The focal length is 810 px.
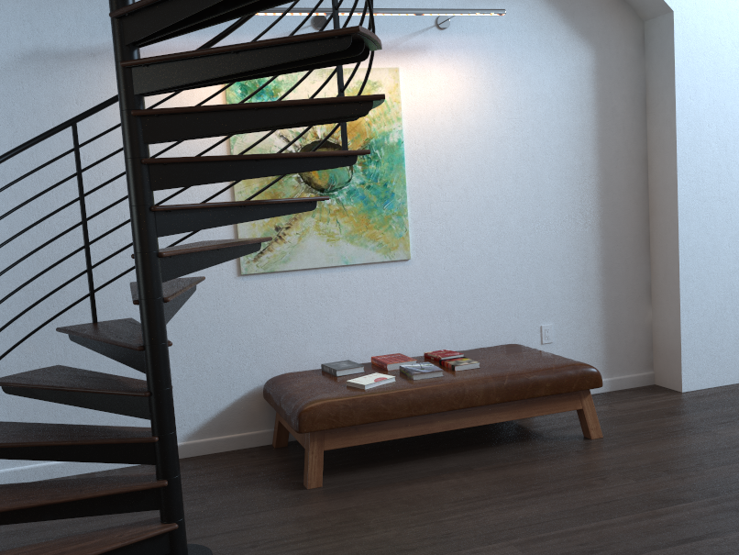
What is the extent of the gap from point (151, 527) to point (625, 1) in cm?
454

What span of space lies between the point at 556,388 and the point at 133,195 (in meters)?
2.58

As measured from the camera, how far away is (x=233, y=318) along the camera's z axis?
4882 millimetres

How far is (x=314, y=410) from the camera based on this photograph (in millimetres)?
4134

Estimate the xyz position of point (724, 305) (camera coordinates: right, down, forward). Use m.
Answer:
(2.46, 0.20, 5.67)

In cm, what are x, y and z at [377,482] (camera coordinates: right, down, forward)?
(4, 106, 418)

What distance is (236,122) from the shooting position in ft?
10.5

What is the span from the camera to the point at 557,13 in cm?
544

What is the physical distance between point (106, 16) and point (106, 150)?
737mm

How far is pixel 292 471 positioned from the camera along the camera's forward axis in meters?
4.46

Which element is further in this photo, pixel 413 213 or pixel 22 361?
pixel 413 213

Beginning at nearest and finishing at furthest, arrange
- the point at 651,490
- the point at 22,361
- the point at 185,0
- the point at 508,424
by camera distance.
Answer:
the point at 185,0
the point at 651,490
the point at 22,361
the point at 508,424

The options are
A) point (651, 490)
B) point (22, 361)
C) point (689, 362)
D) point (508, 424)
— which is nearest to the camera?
point (651, 490)

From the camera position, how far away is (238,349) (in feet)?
16.1

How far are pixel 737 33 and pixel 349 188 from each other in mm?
2859

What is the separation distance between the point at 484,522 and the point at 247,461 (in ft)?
5.35

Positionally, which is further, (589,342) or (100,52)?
(589,342)

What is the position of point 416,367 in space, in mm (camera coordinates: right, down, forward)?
(269, 514, 4640)

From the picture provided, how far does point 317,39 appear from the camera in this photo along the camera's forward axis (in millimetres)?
2885

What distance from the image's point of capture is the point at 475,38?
5264 millimetres

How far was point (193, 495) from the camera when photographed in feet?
13.7

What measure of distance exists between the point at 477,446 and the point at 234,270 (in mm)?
1768
